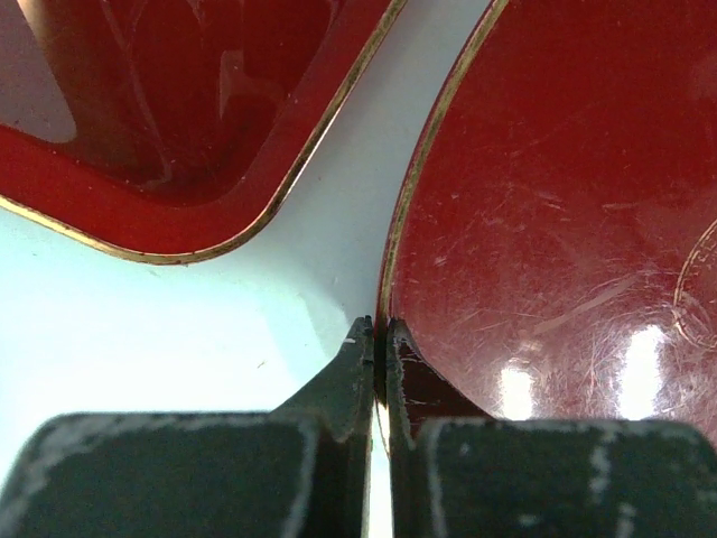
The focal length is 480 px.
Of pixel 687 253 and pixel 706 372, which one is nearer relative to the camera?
pixel 687 253

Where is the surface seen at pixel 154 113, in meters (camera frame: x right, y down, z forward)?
(-0.052, -0.039, 0.125)

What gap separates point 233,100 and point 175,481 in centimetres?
11.2

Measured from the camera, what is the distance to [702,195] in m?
0.146

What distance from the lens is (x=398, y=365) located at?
0.103 m

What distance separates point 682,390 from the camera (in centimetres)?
17.9

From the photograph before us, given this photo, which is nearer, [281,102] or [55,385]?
[281,102]

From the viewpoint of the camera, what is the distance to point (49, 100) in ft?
0.395

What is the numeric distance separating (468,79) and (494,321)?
0.235 feet

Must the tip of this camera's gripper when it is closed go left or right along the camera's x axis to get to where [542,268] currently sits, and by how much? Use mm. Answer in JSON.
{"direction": "right", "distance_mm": 48}

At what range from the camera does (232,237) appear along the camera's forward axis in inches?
5.02

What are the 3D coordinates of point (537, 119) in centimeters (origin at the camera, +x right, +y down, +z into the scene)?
(4.7, -4.0, 12.5)

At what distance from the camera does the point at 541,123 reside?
125 millimetres

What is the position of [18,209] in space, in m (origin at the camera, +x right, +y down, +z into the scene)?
(-0.074, -0.013, 0.109)

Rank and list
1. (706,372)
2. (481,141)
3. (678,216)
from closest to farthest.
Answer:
(481,141), (678,216), (706,372)

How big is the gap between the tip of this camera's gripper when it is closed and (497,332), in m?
0.036

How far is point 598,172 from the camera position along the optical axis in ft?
0.442

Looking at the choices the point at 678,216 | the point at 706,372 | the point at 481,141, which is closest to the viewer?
the point at 481,141

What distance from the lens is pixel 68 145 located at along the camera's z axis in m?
0.125

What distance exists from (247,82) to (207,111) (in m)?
0.013

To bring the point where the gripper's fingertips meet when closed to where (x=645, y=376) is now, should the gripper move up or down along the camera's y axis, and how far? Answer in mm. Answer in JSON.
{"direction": "down", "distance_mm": 21}

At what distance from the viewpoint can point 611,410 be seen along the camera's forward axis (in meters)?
0.174

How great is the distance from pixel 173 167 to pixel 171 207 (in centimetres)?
1.1

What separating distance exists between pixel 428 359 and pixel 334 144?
0.230ft

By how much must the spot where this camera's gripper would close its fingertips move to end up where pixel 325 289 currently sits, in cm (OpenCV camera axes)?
(-1.8, -1.3, 0.5)

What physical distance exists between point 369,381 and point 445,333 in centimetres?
5.5
